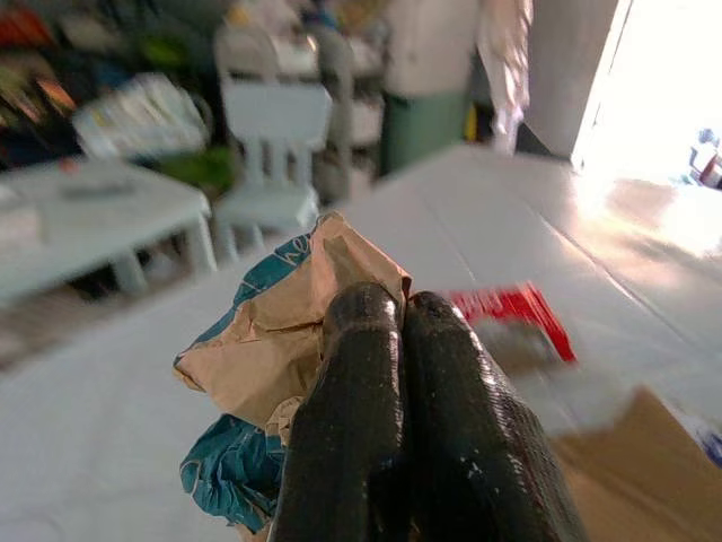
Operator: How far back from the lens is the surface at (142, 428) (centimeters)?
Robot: The surface at (142, 428) sits about 22.1cm away.
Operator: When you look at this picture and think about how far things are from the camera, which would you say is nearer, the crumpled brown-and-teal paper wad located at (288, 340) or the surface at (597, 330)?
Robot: Pretty sure it's the crumpled brown-and-teal paper wad located at (288, 340).
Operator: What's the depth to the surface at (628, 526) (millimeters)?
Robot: Maybe 176mm.
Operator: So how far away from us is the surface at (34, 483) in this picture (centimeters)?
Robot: The depth is 19.3cm.
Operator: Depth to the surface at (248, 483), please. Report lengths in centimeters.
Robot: 10.6cm or so.
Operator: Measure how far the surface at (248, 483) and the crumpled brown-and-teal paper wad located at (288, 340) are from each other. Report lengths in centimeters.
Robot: About 3.4cm, straight-line.
